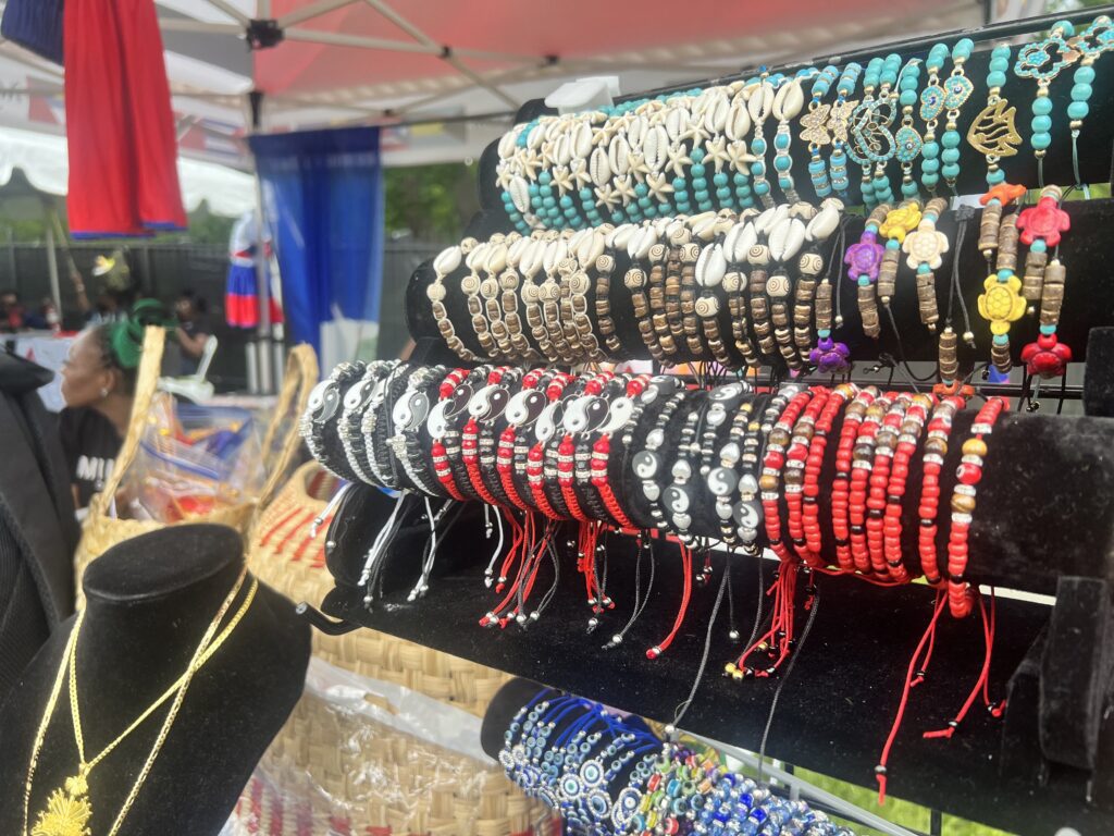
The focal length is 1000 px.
The z-distance from the camera to the blue hanging curtain at (324, 224) is 3.22m.
The tent leg pole at (263, 265) lies at a distance from the blue hanging curtain at (324, 224) of about 0.33m.
In this image, the depth of the tent leg pole at (263, 265) is roughly 3.41m.
